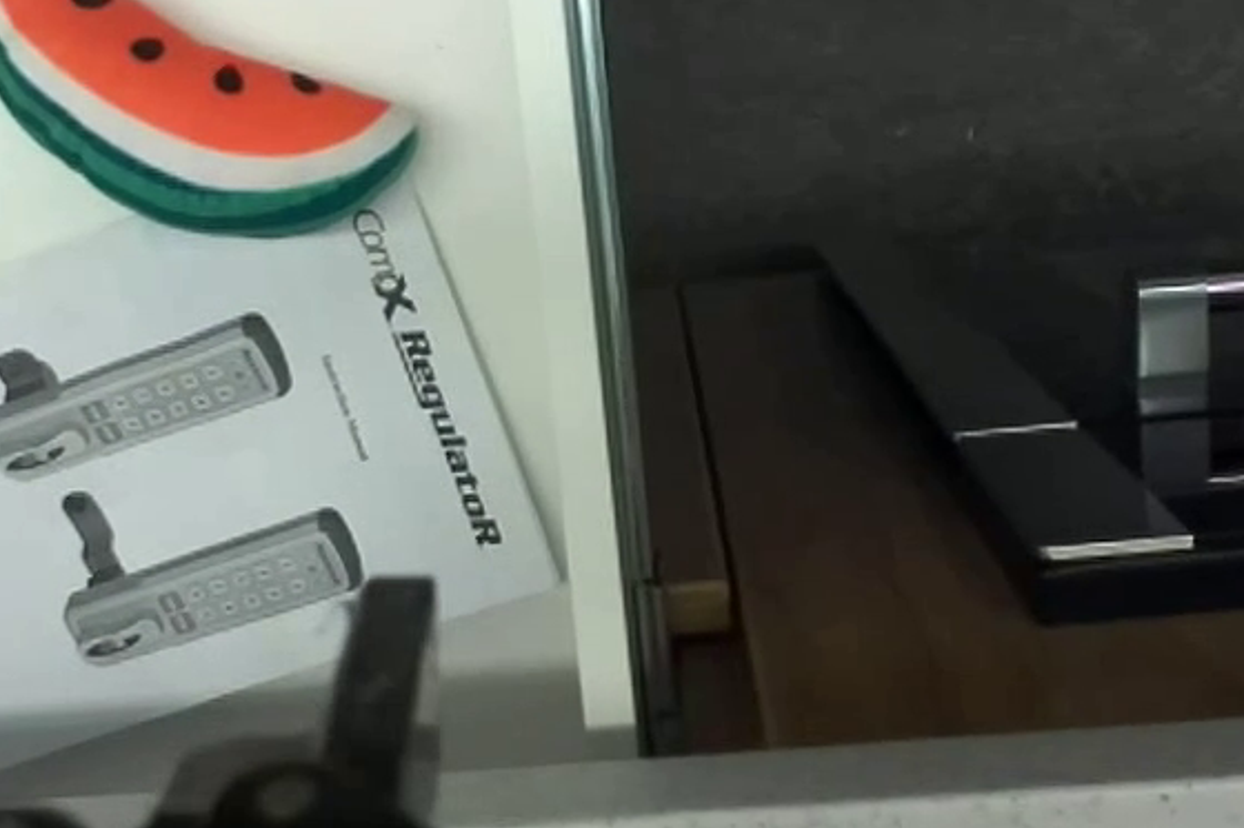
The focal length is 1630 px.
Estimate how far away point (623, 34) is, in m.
1.17
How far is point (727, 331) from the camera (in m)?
0.95
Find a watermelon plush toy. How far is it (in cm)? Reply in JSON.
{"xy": [236, 145], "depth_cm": 44.8}
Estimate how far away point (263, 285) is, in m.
0.49
